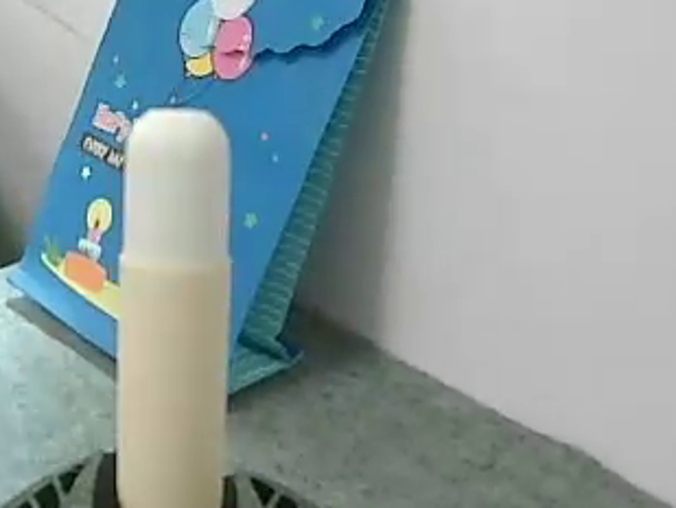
Q1. Which object lies further away from the lens, the cream pen at (171,430) or pixel (278,421)?
A1. pixel (278,421)

Q2. Is pixel (548,189) more in the foreground than pixel (189,360)?
A2. no

Q3. Need depth of pixel (443,206) from the camera. Give it in mm.
A3. 544

Q4. what is distance of pixel (653,467) to the camera
Give it in mm.
A4. 503

Q5. If you measured straight from pixel (278,421) to pixel (548,189) with a ruler, what would you get (mm)?
A5. 178

Q6. Let me know whether pixel (469,506) is farther from the camera than 600 mm.
A6. no

Q7. What is the Euclidean distance between the cream pen at (171,430) and pixel (469,506) (mm)?
A7. 373

